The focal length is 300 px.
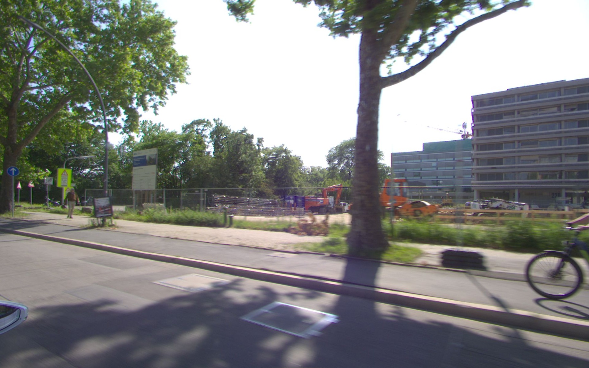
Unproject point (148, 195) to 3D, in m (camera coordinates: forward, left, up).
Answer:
(32.74, 15.92, -0.63)

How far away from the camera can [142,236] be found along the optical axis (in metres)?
11.6

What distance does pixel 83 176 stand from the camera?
5725cm

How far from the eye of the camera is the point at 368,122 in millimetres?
7973

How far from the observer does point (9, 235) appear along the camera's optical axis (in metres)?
12.8

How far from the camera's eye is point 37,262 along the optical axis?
747 cm

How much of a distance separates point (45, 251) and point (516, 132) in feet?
292

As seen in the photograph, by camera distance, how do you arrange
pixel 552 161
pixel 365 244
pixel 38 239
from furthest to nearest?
pixel 552 161 → pixel 38 239 → pixel 365 244

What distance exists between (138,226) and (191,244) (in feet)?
24.2

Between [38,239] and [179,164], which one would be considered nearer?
[38,239]

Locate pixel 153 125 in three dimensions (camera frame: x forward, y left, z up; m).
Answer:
(69.41, 32.64, 14.12)

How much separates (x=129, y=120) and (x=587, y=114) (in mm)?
89027

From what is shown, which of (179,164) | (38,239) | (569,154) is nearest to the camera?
(38,239)

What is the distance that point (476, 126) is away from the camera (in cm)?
7650

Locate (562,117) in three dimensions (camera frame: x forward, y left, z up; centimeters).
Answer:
(6745, -6001, 1554)

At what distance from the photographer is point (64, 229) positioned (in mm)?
13793

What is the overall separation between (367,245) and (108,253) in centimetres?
766

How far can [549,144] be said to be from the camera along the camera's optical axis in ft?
242

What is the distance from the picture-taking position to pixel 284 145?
168 ft

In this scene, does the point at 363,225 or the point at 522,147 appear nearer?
the point at 363,225

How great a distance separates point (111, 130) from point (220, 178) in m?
16.6

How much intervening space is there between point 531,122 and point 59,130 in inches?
3468

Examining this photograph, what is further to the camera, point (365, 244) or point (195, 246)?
point (195, 246)
